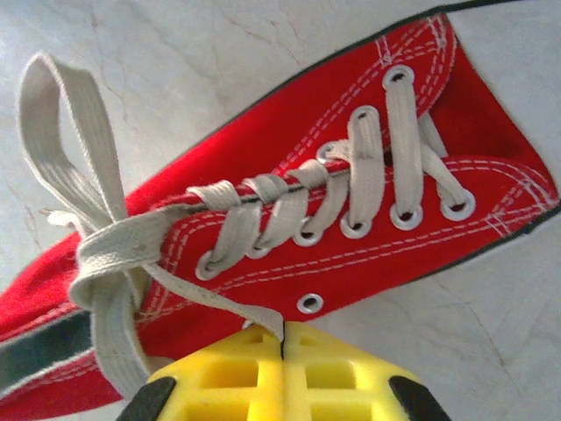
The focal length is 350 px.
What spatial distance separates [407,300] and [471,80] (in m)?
0.085

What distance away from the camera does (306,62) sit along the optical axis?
0.498 ft

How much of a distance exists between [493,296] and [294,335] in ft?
0.325

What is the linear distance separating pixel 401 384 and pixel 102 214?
2.92 inches

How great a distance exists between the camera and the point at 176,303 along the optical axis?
3.50 inches

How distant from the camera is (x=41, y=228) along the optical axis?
16.7cm

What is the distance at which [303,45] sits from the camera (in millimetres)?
153

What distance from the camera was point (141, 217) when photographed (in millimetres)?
79

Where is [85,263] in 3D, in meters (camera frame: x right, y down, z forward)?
(-0.042, 0.011, 0.075)

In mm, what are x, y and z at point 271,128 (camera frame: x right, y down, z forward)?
(-2, -29, 121)

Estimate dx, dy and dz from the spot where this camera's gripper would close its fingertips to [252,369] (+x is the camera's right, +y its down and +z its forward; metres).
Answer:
(-0.007, -0.002, -0.022)

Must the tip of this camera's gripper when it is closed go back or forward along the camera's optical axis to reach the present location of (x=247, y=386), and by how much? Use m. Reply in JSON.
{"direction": "back", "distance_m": 0.020}

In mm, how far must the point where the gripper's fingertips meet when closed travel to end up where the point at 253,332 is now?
13

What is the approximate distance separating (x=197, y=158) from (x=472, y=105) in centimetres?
9.1

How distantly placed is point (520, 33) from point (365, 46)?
0.150 ft

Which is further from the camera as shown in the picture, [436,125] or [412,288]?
[412,288]

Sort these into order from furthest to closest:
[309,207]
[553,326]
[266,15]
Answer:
[266,15] > [553,326] > [309,207]

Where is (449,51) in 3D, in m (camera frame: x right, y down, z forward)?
(0.054, -0.050, 0.106)

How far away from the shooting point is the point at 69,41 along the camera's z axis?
170mm

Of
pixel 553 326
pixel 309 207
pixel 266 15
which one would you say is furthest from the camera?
pixel 266 15

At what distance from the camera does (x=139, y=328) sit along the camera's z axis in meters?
0.091

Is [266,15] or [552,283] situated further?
[266,15]

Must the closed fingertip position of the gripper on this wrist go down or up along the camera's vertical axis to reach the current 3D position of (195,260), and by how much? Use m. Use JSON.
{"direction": "up", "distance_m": 0.023}

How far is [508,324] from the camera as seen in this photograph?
13.5 centimetres

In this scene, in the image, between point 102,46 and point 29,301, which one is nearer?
point 29,301

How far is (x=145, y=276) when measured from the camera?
85 millimetres

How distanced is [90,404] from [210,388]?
0.061 m
